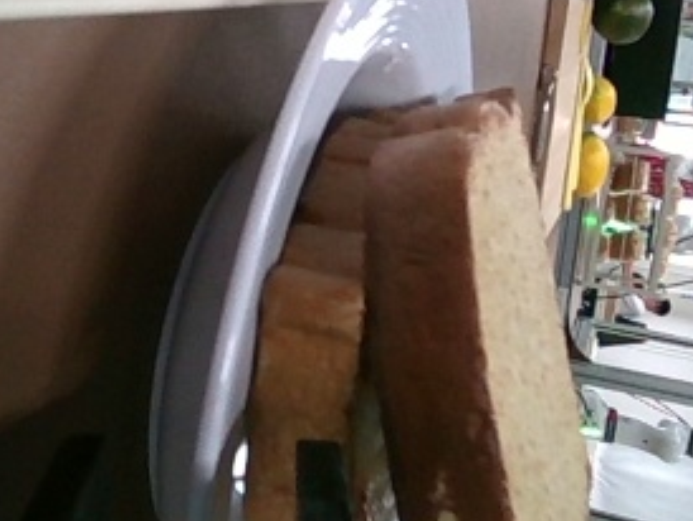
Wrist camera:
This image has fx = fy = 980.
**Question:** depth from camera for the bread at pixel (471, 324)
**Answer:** Around 16.4 centimetres.

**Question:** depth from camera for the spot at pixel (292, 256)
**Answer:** Around 18.0 centimetres.

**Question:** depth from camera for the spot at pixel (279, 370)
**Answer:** Around 17.0 centimetres.

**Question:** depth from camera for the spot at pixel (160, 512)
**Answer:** Around 19.4 centimetres.

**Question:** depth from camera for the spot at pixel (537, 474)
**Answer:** Around 19.2 centimetres.

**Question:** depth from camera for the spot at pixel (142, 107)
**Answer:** Around 17.5 centimetres.

